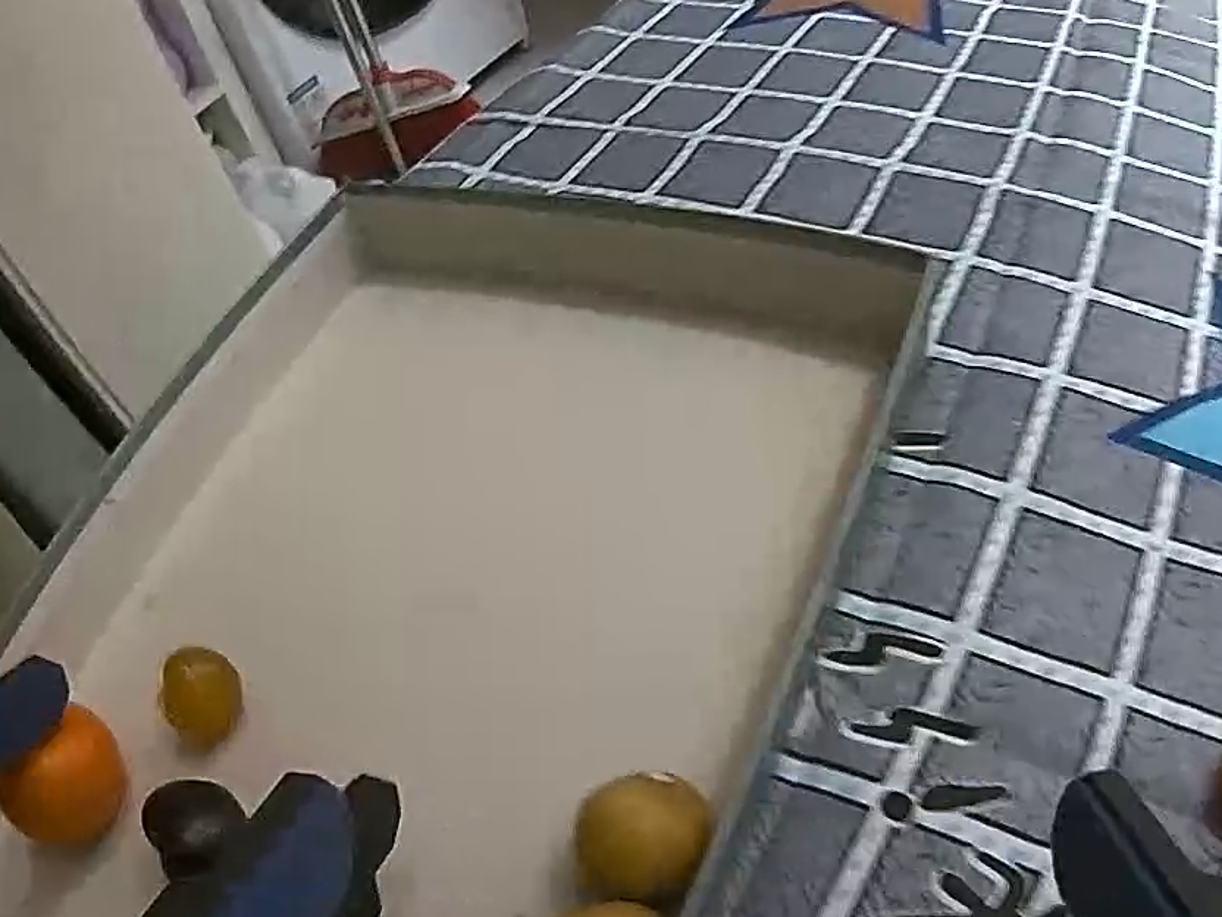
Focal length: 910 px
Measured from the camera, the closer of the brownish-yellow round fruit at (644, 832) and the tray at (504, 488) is the brownish-yellow round fruit.
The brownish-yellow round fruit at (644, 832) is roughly 25 mm across.
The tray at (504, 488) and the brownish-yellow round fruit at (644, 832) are 111 mm apart.
